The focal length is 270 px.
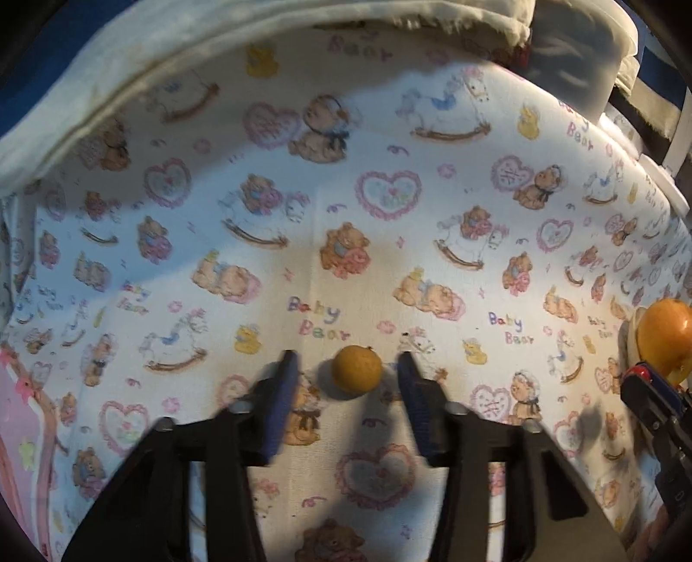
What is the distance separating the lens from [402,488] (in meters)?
0.09

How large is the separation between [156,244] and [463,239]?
205 mm

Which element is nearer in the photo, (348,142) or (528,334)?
(348,142)

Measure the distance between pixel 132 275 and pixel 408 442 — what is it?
21.0 cm

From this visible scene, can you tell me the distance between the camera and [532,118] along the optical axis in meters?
0.09

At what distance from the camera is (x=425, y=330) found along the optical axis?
5.96 inches

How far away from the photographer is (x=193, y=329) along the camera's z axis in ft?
0.45

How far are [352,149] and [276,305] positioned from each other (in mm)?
96

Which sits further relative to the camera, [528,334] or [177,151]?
[528,334]

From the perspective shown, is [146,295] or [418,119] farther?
[146,295]

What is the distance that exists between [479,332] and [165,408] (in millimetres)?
188

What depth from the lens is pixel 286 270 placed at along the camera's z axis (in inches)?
6.31

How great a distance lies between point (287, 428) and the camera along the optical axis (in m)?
0.11

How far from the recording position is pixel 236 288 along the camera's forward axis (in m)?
0.15

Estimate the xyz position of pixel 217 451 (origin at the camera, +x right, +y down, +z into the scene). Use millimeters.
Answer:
(-33, 43, 54)

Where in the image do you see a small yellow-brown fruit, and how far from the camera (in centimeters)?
(357, 368), 11.3 centimeters

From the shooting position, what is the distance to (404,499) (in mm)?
89

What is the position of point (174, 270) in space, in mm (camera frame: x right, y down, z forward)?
(-117, -12, 154)
